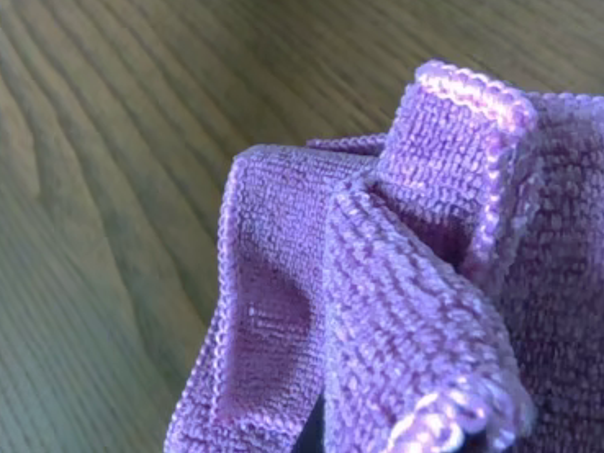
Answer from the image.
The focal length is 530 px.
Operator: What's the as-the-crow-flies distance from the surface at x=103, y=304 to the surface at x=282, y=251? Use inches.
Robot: 3.0 inches
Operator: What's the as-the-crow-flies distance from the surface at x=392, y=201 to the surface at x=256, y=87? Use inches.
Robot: 4.8 inches
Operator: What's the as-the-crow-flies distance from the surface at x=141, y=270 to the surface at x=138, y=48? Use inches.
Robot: 3.7 inches
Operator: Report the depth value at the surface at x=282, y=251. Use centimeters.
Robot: 14.2 centimeters
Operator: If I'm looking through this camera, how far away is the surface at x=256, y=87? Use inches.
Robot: 7.6 inches
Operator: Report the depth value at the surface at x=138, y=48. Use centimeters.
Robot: 21.9 centimeters
